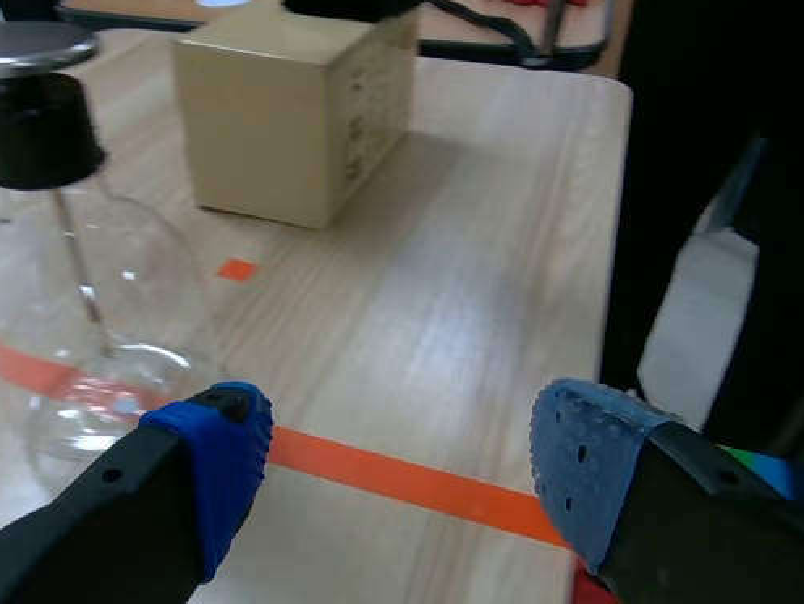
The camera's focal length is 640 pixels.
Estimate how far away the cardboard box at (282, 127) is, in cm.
37.9
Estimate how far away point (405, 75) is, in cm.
46.6
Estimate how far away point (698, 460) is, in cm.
9.5
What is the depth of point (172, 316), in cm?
24.6
